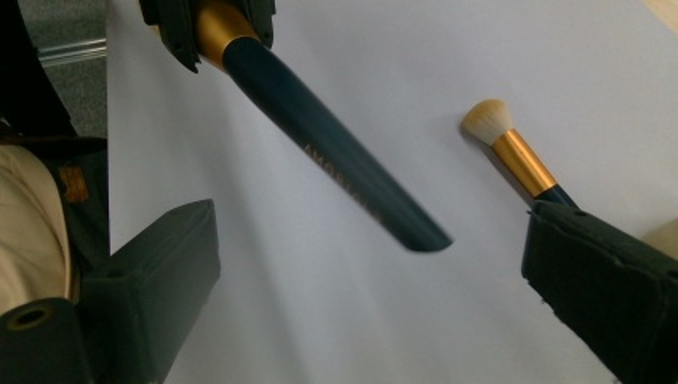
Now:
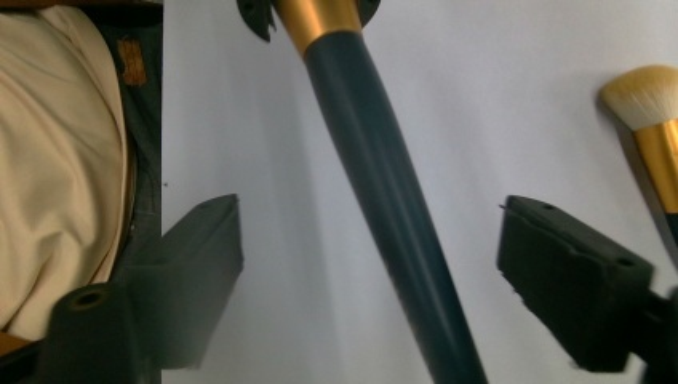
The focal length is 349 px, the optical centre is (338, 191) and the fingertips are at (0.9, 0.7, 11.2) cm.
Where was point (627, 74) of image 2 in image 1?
[472, 109]
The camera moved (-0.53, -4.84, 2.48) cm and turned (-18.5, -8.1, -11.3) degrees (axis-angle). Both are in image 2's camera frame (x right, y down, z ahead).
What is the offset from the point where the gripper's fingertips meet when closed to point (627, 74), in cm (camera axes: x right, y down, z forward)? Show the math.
In image 1: (472, 109)
Lens distortion: small
Corrected for the turn = (472, 109) rotated by (18.5, 8.1, 11.3) degrees = (585, 5)
Shift in y = 5 - 74 = -69 px
Pixels from centre = 5 - 191 = -186 px
Depth = (focal length × move down - pixels from centre × move ahead) / shift = (349 × (-4.84) - (-186) × 2.48) / (-69) = (-1689.16 - (-461.28)) / (-69) = -1227.88 / (-69) = 17.8 cm
Right of the camera ≈ 14.9 cm
Down from the camera ≈ -6.0 cm
Offset = (right, down, depth) - fingertips = (14.9, -6.0, 17.8) - (0.9, 0.7, 11.2) = (14.0, -6.7, 6.6) cm
Is that point where the fingertips would close? no
